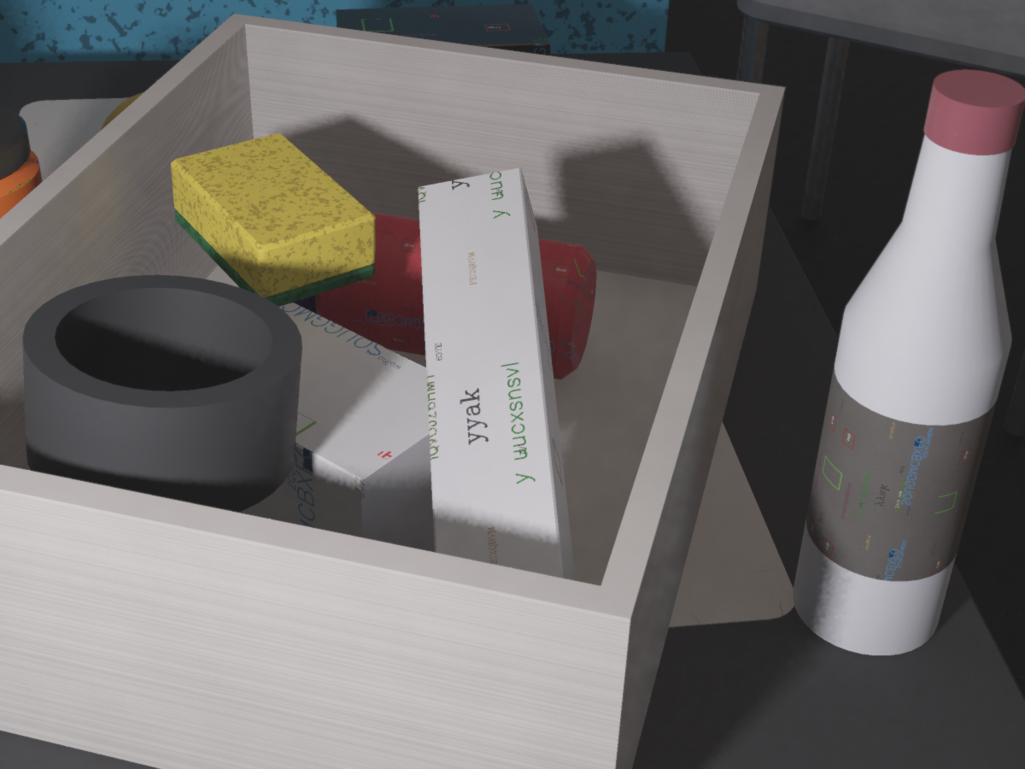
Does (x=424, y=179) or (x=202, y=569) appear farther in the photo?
(x=424, y=179)

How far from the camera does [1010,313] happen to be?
2003 mm

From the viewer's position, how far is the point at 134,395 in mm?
506

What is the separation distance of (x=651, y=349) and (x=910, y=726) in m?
0.26

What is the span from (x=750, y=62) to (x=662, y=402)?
1236mm

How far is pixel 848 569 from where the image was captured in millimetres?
588

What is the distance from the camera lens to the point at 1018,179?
232.1 centimetres

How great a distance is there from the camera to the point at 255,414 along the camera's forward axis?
523 mm

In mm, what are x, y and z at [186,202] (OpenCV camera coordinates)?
(-149, -83, 692)

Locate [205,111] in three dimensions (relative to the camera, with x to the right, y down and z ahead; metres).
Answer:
(-0.159, -0.141, 0.784)

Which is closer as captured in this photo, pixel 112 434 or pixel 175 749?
pixel 112 434

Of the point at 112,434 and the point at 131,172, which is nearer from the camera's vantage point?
the point at 112,434

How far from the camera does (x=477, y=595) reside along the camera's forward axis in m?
0.46

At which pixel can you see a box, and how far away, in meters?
(491,378), 0.567 meters

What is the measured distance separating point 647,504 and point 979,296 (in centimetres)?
14.0

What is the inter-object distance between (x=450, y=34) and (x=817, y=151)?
1302mm

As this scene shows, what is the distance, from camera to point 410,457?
0.59m

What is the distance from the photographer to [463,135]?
2.678 feet
